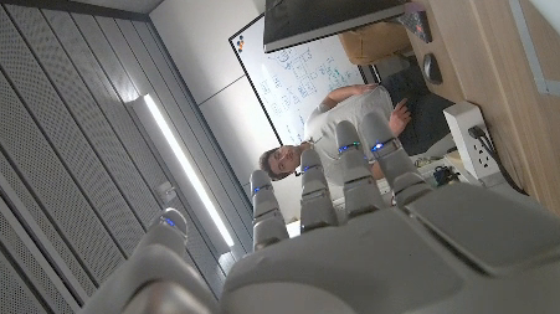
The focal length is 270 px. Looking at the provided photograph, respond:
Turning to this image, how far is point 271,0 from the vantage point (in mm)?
1077

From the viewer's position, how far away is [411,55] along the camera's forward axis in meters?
1.814

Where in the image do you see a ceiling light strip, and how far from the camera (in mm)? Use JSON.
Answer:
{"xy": [188, 171], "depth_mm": 1870}

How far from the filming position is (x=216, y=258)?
1.966 meters

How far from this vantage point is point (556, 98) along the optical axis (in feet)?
1.154

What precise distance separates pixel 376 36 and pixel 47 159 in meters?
1.890

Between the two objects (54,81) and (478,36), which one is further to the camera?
(54,81)

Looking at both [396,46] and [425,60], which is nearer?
[425,60]

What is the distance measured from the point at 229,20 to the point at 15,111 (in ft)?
5.246

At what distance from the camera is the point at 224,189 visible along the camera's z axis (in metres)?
2.388

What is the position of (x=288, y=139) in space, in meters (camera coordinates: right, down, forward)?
(0.060, -0.128, 2.247)

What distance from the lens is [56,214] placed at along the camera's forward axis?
3.729 feet

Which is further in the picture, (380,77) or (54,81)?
(380,77)

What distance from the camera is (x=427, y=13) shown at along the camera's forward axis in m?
0.957

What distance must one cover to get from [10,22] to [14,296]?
1203 millimetres

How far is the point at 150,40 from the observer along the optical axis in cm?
225.2

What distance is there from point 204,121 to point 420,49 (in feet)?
6.081

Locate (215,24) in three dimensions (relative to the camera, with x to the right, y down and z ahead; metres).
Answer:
(-0.552, -1.025, 2.284)
